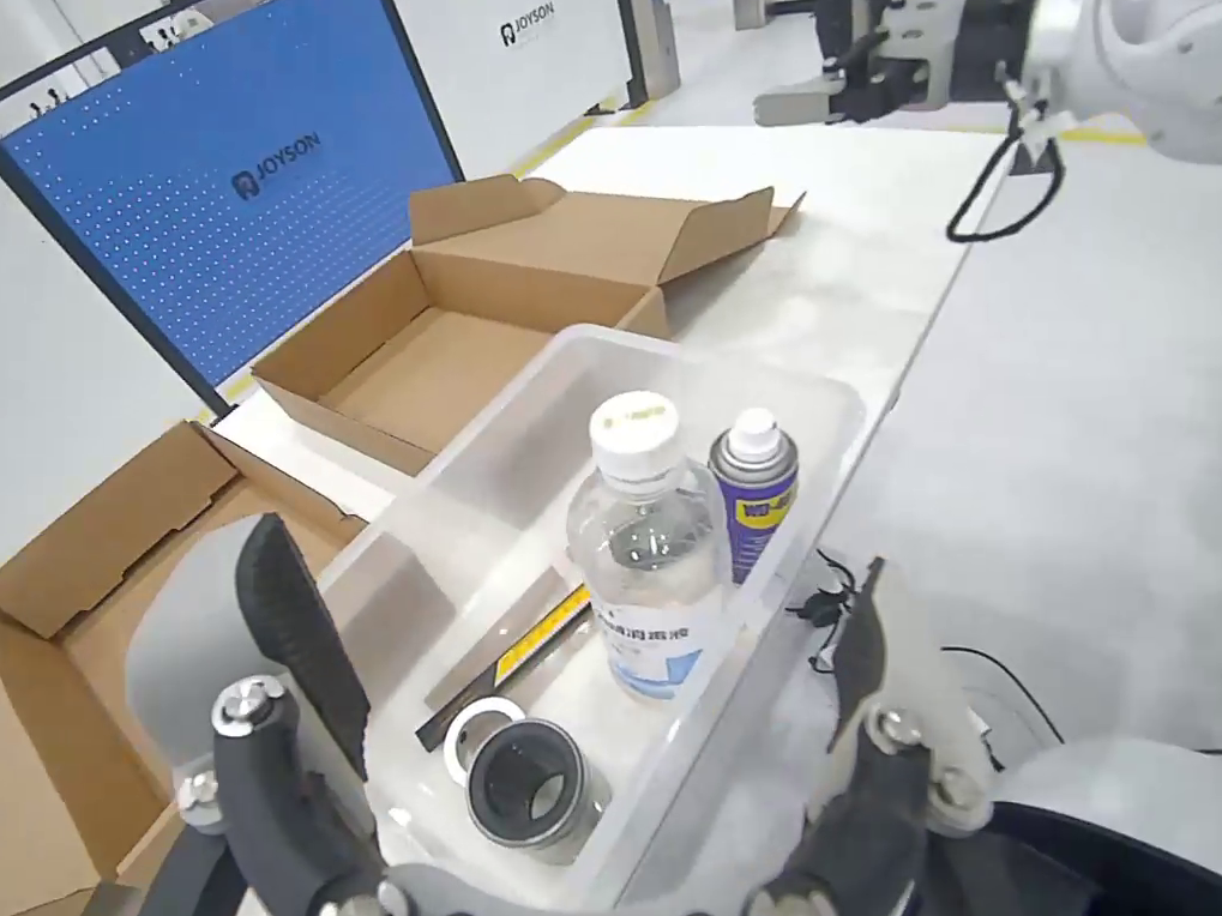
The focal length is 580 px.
Width-wise, the white cap at 637,452 comes in at 2.7cm.
Measured from the camera, the farther of the spray can and the bottle at 648,518 is the spray can.
